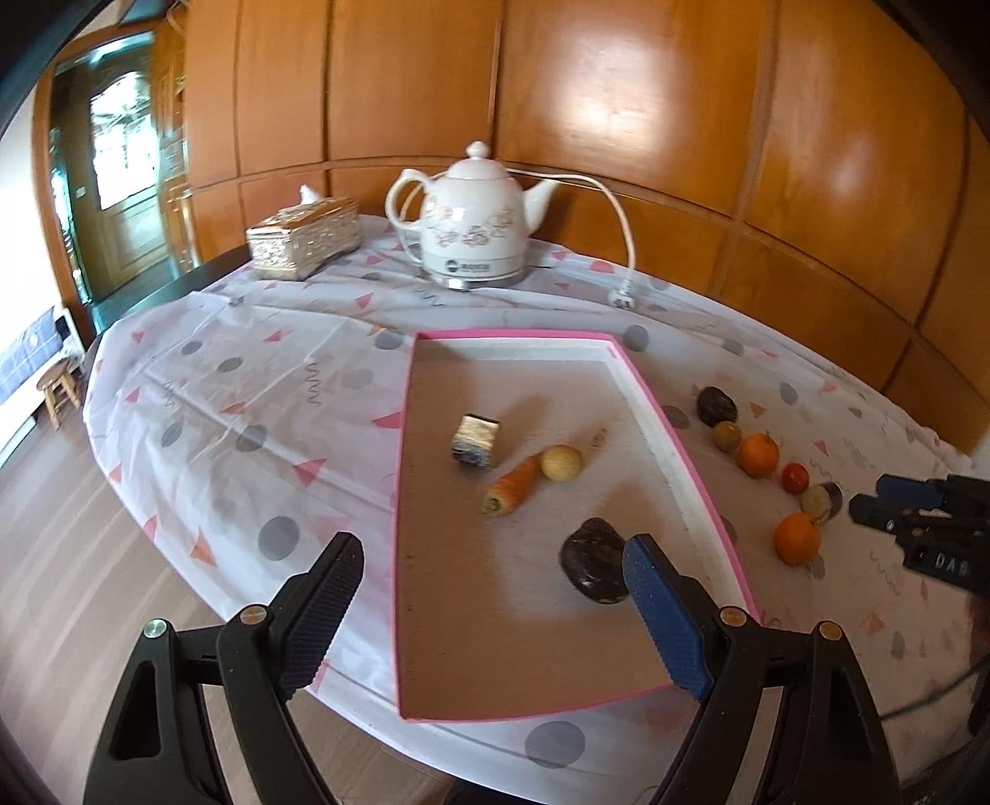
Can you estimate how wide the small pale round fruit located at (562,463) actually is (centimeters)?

about 2.9 cm

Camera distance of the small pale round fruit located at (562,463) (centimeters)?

about 23.9 cm

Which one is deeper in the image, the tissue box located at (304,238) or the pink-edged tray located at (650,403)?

the tissue box

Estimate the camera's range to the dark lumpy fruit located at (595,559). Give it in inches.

about 7.2 in

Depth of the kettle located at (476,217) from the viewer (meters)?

about 0.414 m

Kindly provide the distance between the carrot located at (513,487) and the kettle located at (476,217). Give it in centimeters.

about 35.3 cm

